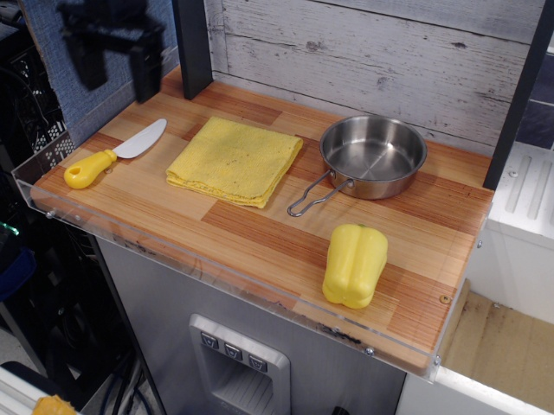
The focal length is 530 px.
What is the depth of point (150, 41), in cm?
41.3
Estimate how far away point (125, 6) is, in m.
0.414
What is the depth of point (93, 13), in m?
0.408
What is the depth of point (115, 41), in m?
0.426
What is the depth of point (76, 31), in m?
0.433
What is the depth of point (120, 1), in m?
0.407
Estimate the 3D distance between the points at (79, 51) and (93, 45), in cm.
1.3
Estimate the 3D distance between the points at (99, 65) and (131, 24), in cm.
7.4
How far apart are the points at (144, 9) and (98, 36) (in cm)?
4.4
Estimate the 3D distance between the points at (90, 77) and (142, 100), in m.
0.058
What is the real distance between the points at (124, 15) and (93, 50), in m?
0.057
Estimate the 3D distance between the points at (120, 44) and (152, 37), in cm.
3.3
